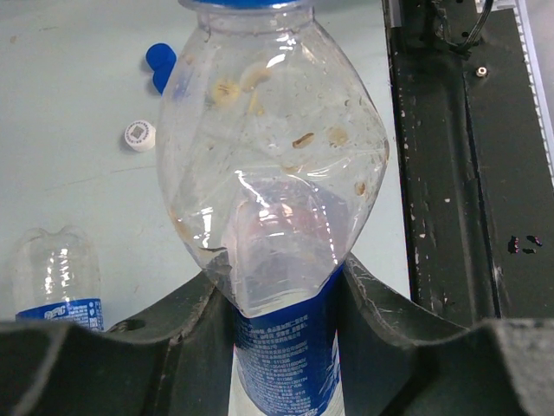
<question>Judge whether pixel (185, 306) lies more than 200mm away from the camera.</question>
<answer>no</answer>
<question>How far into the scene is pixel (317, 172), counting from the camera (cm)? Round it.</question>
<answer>roughly 10cm</answer>
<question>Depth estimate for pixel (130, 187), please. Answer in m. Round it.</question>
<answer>roughly 0.37m</answer>
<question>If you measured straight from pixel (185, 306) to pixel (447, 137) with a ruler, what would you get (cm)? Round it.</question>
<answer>roughly 31cm</answer>
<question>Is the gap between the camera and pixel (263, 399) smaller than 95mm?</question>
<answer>no</answer>
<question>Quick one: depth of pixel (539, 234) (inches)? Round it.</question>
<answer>roughly 11in</answer>
